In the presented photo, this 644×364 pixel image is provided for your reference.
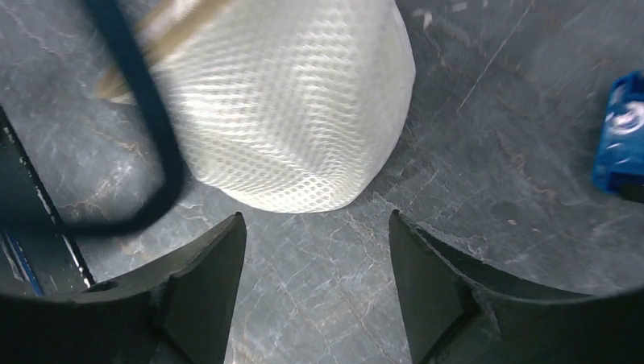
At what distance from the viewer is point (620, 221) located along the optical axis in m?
0.173

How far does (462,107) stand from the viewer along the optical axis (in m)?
0.194

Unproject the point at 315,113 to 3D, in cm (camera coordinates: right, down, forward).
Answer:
(-0.3, -2.9, 15.0)

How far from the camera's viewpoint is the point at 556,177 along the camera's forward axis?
0.181 m

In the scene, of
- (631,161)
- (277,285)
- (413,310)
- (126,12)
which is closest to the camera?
(413,310)

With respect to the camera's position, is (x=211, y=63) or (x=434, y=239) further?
(x=211, y=63)

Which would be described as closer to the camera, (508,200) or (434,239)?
(434,239)

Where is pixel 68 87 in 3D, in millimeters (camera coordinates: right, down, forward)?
(-221, -82, 300)

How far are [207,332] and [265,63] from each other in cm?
9.7

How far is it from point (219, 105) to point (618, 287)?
21.2cm

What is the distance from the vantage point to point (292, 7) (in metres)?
0.123

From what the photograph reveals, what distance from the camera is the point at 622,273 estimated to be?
174 mm

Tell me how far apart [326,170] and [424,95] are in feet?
0.242

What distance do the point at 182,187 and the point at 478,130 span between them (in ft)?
0.681

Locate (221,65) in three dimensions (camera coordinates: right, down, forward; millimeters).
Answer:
(-39, -45, 133)

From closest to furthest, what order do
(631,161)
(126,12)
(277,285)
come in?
(631,161) < (277,285) < (126,12)

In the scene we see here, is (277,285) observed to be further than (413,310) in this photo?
Yes

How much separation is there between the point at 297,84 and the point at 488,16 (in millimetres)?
121

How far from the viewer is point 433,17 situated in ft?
0.646

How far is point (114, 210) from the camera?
0.288m

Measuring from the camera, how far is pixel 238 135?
0.160 m

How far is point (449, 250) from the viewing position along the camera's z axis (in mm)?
101

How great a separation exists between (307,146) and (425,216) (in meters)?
0.086
